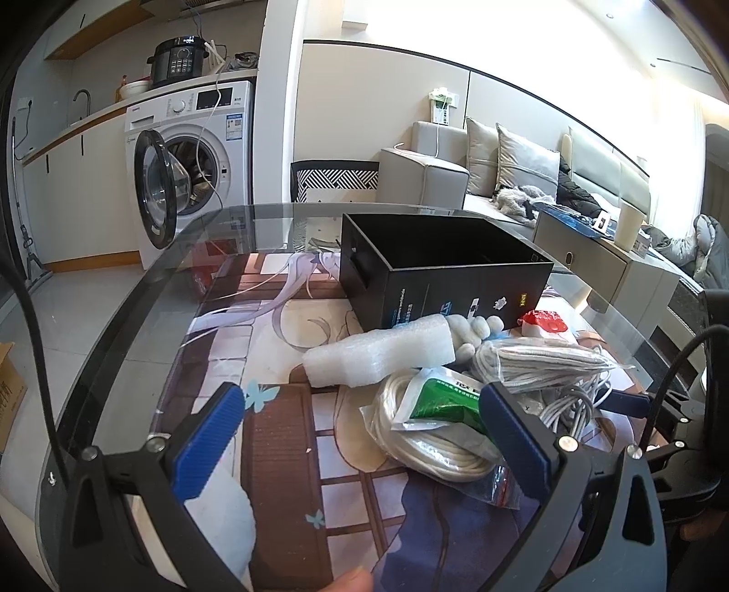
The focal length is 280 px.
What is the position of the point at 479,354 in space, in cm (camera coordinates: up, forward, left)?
(-3.3, 16.2, -7.3)

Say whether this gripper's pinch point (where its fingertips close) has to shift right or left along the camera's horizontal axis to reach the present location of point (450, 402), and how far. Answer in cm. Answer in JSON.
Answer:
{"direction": "right", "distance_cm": 4.6}

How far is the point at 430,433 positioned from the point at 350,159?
1.67 metres

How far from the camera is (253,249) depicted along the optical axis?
1.152ft

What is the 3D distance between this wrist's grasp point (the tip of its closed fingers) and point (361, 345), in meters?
0.03

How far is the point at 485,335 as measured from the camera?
189 mm

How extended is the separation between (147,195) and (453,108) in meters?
1.73

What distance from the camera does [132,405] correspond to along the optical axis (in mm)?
138

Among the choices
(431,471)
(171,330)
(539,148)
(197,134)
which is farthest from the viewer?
(539,148)

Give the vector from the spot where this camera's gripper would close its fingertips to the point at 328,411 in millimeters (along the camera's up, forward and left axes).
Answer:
(-34, 35, 21)

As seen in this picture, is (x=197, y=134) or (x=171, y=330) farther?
(x=197, y=134)

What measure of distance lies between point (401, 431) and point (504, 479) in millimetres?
76

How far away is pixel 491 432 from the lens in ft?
0.32

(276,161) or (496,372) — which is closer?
(496,372)

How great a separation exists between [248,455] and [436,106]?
1.80 metres

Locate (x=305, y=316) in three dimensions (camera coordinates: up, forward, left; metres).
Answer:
(-0.012, 0.244, 0.050)

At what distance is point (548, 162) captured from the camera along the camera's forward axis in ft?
3.89

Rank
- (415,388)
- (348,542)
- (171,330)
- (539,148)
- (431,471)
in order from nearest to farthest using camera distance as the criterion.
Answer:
(348,542), (431,471), (415,388), (171,330), (539,148)

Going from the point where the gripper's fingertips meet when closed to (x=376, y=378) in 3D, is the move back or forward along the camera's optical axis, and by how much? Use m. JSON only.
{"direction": "forward", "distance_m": 0.023}

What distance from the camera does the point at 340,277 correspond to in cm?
28.9

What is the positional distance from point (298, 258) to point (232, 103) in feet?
3.10

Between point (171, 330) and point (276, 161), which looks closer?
point (171, 330)

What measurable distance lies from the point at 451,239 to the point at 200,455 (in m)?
0.29

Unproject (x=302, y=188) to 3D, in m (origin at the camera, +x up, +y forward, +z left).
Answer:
(0.678, 1.541, 0.358)

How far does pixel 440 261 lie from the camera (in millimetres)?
302

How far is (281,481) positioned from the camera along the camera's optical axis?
0.403 ft

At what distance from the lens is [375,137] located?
1.45 meters
